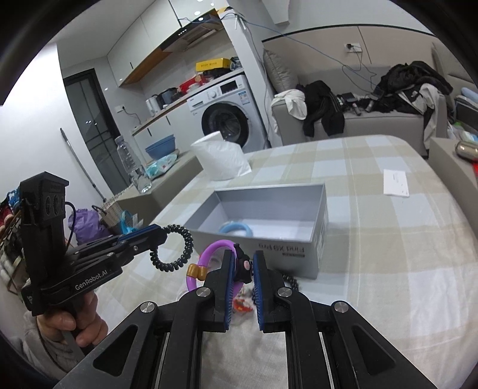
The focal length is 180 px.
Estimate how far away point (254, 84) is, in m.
1.206
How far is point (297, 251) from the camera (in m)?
0.164
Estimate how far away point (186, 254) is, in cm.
16.7
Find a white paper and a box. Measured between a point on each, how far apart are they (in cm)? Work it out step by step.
White paper: at (223, 159), depth ≈ 48.5 cm
Box: at (220, 62), depth ≈ 120.3 cm
Gap across the image ≈ 111.9 cm
Depth gap = 120.3 - 48.5 = 71.8 cm
Total distance = sqrt(gap across the image^2 + depth gap^2) = sqrt(111.9^2 + 71.8^2) = 133.0 cm
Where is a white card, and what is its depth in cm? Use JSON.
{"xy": [395, 185], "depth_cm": 23.8}
